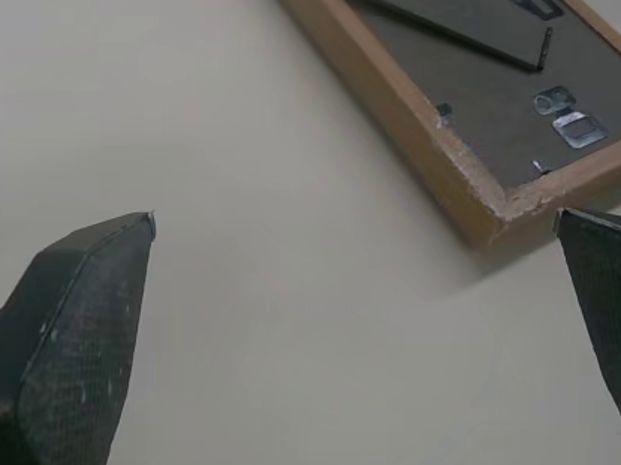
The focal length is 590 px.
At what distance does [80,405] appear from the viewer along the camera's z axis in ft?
0.223

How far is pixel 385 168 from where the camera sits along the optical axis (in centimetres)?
22.7

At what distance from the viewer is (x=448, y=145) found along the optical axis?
20.8 cm

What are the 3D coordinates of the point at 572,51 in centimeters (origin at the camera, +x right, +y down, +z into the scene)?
(11.3, -7.9, 25.3)

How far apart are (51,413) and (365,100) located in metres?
0.193

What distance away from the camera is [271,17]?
0.264 metres

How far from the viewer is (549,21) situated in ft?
0.851

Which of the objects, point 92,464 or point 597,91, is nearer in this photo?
point 92,464

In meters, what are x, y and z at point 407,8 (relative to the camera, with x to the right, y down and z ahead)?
(0.040, -0.093, 0.239)

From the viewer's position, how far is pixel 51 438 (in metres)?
0.062

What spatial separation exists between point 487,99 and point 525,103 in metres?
0.017

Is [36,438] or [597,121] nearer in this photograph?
[36,438]

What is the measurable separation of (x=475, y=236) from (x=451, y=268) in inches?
0.53

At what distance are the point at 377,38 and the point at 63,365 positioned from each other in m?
0.200

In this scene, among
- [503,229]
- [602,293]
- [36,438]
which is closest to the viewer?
[36,438]

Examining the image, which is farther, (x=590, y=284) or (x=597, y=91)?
(x=597, y=91)

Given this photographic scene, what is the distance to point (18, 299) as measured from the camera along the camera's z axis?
6.6 centimetres

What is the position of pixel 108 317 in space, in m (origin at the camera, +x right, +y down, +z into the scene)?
(-0.027, 0.011, 0.078)

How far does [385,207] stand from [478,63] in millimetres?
76

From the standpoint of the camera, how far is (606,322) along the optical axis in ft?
0.294

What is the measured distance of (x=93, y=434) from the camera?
72mm

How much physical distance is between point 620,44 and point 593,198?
0.078 meters

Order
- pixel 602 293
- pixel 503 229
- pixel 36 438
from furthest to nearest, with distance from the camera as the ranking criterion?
pixel 503 229
pixel 602 293
pixel 36 438
